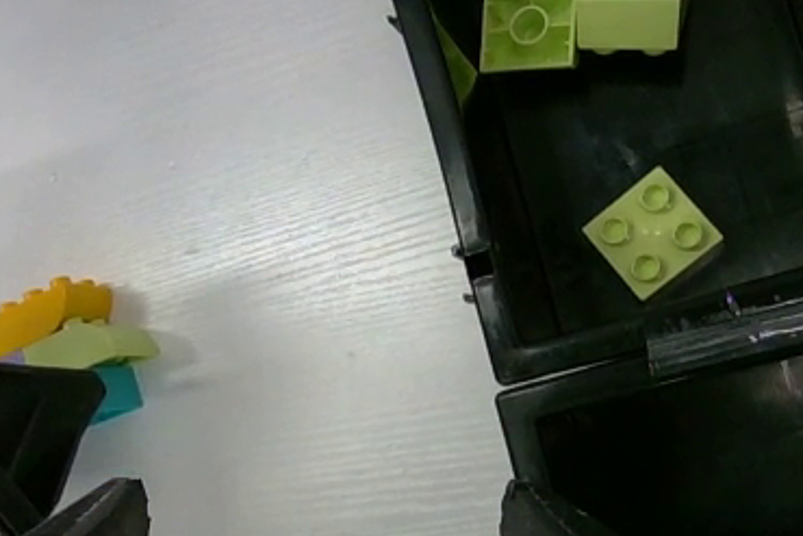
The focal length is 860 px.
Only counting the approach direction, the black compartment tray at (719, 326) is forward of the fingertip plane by 70 mm.
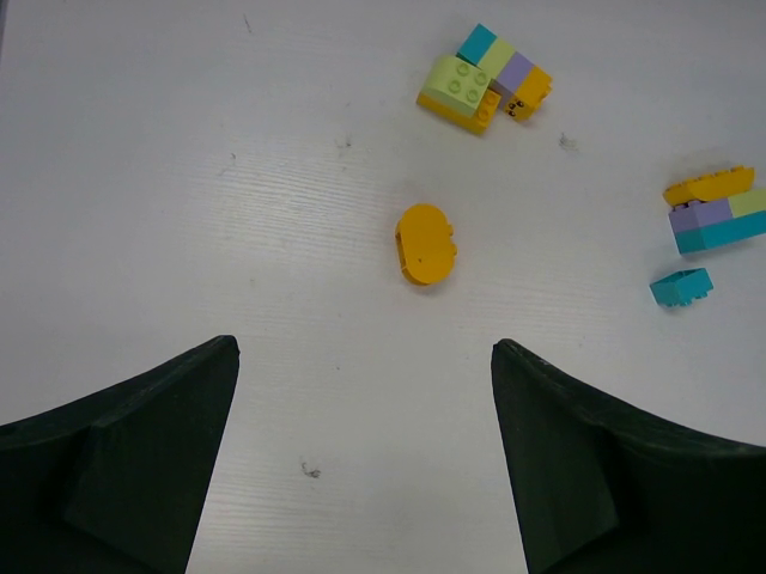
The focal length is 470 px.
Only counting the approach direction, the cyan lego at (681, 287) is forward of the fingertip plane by 166 mm.
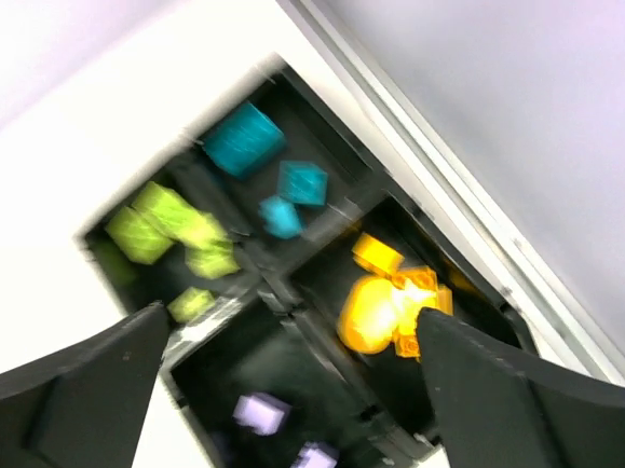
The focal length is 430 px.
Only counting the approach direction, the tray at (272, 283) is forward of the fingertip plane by 115 mm.
